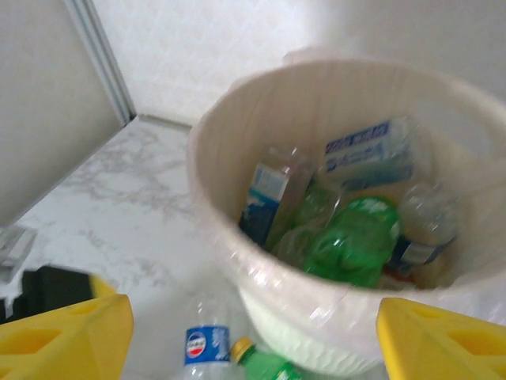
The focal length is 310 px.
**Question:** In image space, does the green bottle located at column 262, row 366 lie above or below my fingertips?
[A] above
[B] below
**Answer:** B

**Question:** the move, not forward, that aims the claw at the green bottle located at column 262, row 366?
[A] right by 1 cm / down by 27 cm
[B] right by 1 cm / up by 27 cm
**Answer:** A

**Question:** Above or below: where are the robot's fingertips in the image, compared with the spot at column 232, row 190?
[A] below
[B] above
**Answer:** A

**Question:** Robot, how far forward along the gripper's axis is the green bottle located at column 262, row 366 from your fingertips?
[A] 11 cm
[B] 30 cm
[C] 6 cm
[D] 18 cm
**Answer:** D

